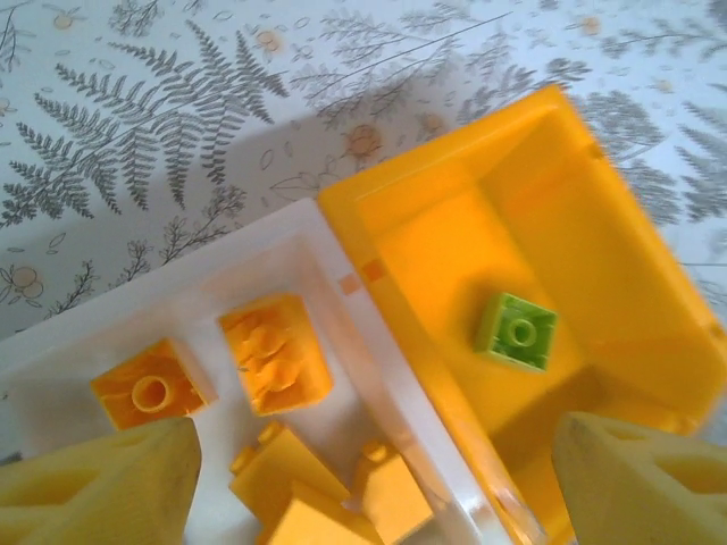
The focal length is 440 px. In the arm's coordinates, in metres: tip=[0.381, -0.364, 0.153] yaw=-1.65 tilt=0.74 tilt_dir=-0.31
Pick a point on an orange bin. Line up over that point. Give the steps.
Orange bin: pixel (514, 204)
Spot straight below the gripper: (321, 411)
Gap right in the picture ≈ 0.101 m
Gap up in the picture ≈ 0.105 m
Picture right, in the arm's axes = (cos(yaw), sin(yaw)) = (cos(-1.65), sin(-1.65)) = (-0.079, -0.997)
Picture up, in the arm's axes = (-sin(yaw), cos(yaw)) = (0.997, -0.079)
Move = gap right × picture right + gap up × picture up = 0.101 × (-0.079, -0.997) + 0.105 × (0.997, -0.079) = (0.097, -0.109) m
Goal = tip + move = (0.381, -0.364) + (0.097, -0.109) = (0.478, -0.473) m
Length of the move = √(0.097² + (-0.109)²) = 0.146 m
Already lined up (within 0.02 m)? 0.146 ≥ 0.02, so no
